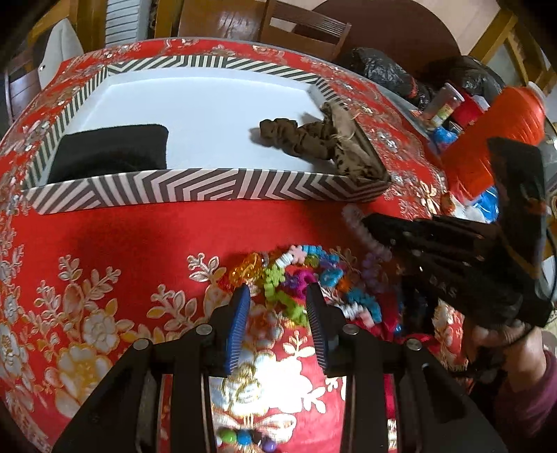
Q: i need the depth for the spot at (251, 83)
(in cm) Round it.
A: About 25 cm.
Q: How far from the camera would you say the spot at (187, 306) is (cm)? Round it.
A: I'd estimate 12 cm.
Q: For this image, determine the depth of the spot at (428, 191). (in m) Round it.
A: Around 0.29 m.
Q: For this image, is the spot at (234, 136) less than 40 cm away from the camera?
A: yes
